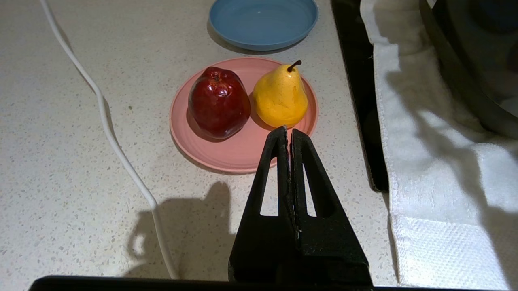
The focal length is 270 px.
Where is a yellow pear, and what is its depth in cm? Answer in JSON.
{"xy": [279, 94], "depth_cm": 31.1}
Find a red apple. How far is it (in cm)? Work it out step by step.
Pixel: (218, 97)
Opposite edges: (201, 74), (237, 131)
Span in the image = √((237 - 201)² + (131 - 74)²) = 67 px
Physical span ≈ 7.9 cm
Depth = focal length × physical span / span in the image = 270 × 7.9 / 67 = 31.8 cm
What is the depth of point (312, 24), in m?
0.469
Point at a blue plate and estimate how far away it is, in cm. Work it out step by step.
Pixel: (260, 24)
Opposite edges: (211, 25), (314, 25)
Span in the image = 314 - 211 = 103 px
Physical span ≈ 18.9 cm
Depth = focal length × physical span / span in the image = 270 × 18.9 / 103 = 49.5 cm
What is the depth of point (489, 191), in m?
0.303
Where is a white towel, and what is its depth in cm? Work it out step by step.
Pixel: (452, 164)
Opposite edges: (384, 152), (499, 136)
Span in the image = √((499 - 384)² + (152 - 136)²) = 116 px
Physical span ≈ 15.3 cm
Depth = focal length × physical span / span in the image = 270 × 15.3 / 116 = 35.6 cm
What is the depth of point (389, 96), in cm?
38.7
